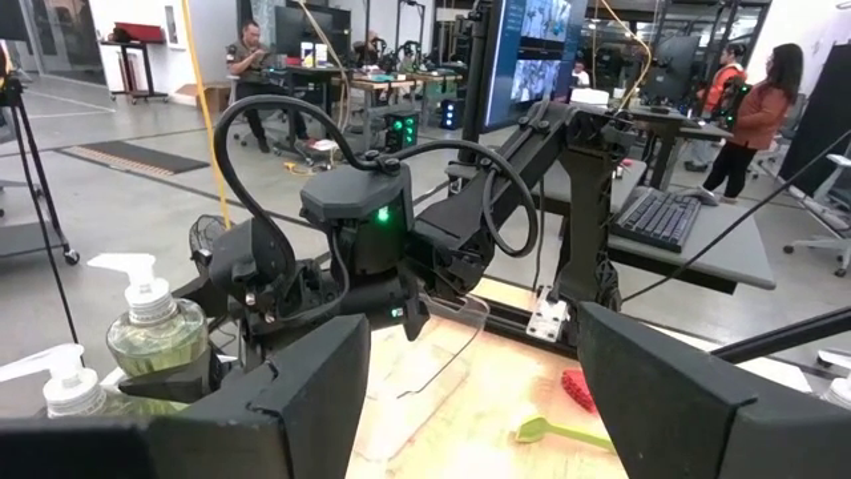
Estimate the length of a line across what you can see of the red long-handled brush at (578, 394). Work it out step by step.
True size ≈ 5.4 cm
Edge pixels: (569, 370), (583, 407)
Apparent size = √((583 − 569)² + (407 − 370)²) = 40 px
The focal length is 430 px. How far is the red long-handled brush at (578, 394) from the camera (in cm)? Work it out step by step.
Depth = focal length × true size ÷ apparent size = 430 × 5.4 ÷ 40 = 58.0 cm
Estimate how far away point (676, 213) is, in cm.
117.0
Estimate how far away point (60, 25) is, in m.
5.253
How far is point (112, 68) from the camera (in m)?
5.606
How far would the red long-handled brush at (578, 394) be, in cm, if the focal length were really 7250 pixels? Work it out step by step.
Depth = focal length × true size ÷ apparent size = 7250 × 5.4 ÷ 40 = 978.8 cm
